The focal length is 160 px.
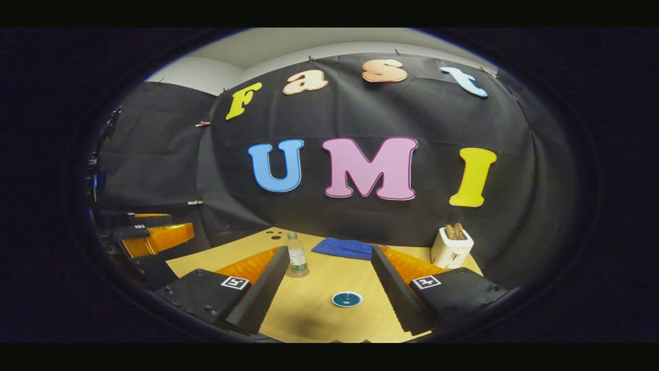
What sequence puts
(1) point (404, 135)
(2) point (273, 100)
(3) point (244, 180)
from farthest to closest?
(3) point (244, 180) → (2) point (273, 100) → (1) point (404, 135)

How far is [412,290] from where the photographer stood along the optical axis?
0.063 m

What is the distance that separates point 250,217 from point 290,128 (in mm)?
656

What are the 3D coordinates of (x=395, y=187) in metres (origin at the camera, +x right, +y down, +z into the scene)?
(0.255, -0.044, 0.565)

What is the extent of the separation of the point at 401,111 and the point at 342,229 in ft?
2.107

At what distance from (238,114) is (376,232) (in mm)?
1015

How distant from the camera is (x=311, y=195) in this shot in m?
0.708

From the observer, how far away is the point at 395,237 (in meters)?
0.633

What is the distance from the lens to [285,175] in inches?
28.50

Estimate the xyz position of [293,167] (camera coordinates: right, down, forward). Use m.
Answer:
(-0.165, -0.157, 0.692)

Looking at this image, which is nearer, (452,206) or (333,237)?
(452,206)

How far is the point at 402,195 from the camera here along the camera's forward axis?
1.858 ft

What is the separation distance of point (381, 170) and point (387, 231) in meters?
0.299

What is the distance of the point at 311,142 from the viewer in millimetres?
627

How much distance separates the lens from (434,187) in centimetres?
50.6

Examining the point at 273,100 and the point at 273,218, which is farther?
the point at 273,218

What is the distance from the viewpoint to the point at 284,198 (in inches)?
30.05

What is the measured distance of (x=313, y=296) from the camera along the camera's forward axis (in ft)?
1.359

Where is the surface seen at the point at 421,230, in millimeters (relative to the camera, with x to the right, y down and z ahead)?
(402, 159, 576)

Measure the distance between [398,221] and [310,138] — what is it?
549 mm

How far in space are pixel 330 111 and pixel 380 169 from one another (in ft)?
1.121

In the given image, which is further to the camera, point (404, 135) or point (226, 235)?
point (226, 235)

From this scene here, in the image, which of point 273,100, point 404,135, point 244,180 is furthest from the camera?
point 244,180
